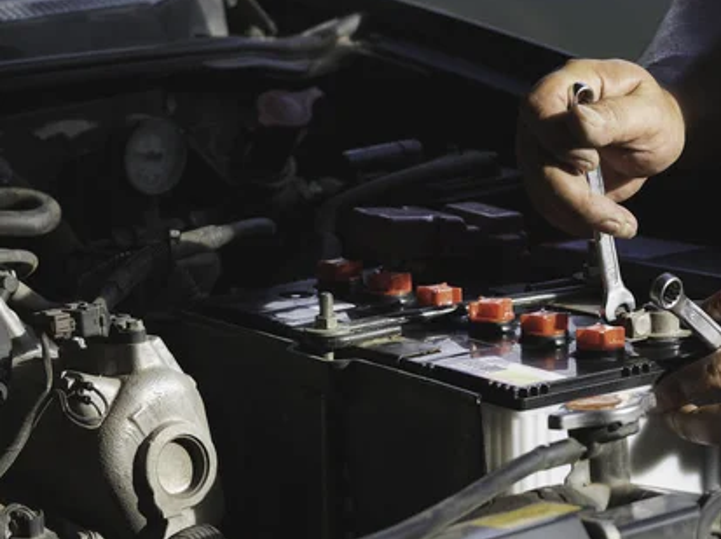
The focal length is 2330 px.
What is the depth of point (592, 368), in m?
1.36
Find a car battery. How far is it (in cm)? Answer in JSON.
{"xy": [414, 393], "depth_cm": 136.7}
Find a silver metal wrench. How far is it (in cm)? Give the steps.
Position in the image: (604, 241)
Opposite edges: (578, 84), (617, 316)
Span in pixels = √((617 - 578)² + (316 - 84)²) = 235 px
Real span ≈ 14.6 cm
Distance from the camera = focal length · real span / span in pixels = 2330 · 14.6 / 235 = 144.8 cm
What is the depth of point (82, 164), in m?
1.81
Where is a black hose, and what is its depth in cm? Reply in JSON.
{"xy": [460, 504], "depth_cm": 120.0}
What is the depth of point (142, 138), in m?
1.80
